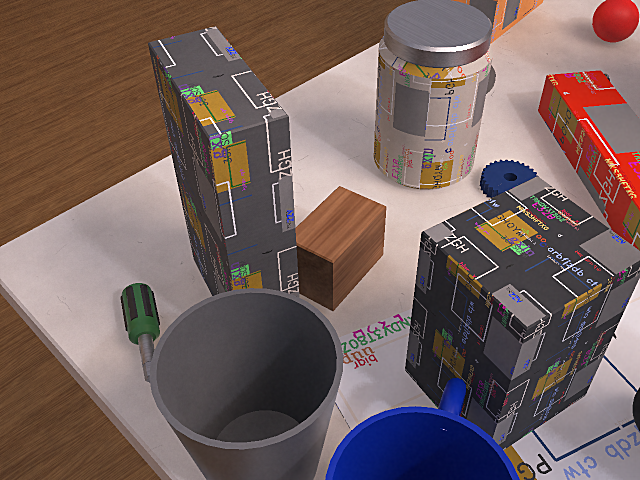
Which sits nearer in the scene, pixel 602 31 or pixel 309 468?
pixel 309 468

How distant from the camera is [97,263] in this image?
1.583 ft

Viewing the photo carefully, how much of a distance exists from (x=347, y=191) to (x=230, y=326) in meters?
0.15

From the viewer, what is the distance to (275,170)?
333 millimetres

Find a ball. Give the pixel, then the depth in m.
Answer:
[615,20], 0.658 m

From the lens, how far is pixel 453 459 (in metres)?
0.33

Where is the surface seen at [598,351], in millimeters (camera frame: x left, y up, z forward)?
(-146, -59, 360)

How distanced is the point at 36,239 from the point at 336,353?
0.29 meters

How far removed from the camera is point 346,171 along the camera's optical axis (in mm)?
550

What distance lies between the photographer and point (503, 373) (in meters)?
0.32

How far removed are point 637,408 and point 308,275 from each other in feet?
0.66

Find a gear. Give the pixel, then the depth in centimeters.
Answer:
(504, 176), 53.0 centimeters

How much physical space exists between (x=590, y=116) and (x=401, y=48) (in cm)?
17.5

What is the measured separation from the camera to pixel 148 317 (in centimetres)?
42.3

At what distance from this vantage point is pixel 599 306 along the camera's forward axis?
12.58 inches

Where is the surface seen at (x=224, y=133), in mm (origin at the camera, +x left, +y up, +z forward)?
(43, 47, 306)

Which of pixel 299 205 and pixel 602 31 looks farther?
pixel 602 31

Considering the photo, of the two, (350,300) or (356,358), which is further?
(350,300)

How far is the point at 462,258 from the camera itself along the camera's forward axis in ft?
1.04
